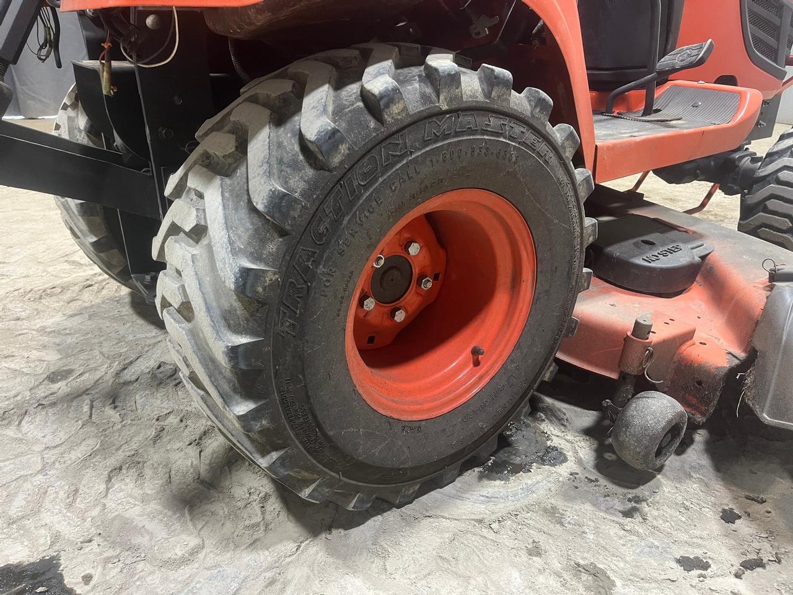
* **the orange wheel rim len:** 0.36 metres.
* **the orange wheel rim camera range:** 1.21 metres.
